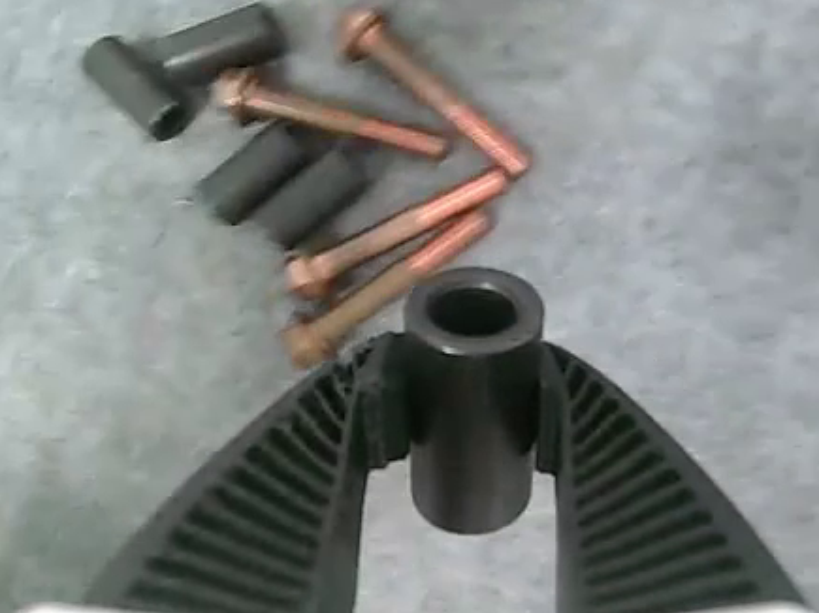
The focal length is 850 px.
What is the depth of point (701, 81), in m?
0.27
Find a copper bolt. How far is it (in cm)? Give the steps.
Pixel: (311, 343)
Edge pixels: (291, 355), (490, 226)
Size in pixels = √((490 − 291)² + (355 − 226)²) = 237 px
Actual size ≈ 7.3 cm
Distance from the camera = focal length × actual size / size in pixels = 850 × 7.3 / 237 = 26.2 cm
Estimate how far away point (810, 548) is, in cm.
25.7
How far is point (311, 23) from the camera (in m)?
0.28
